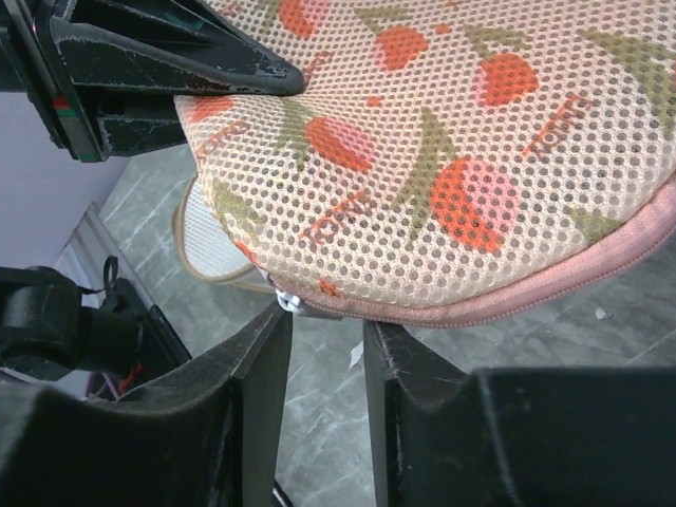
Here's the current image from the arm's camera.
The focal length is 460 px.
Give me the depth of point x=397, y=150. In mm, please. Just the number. 134
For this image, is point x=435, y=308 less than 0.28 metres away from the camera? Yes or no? Yes.
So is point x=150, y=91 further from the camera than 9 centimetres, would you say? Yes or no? Yes.
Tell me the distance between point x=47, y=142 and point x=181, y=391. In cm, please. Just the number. 67.1
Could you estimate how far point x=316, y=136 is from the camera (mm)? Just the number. 139
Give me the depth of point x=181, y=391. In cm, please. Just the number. 7.4
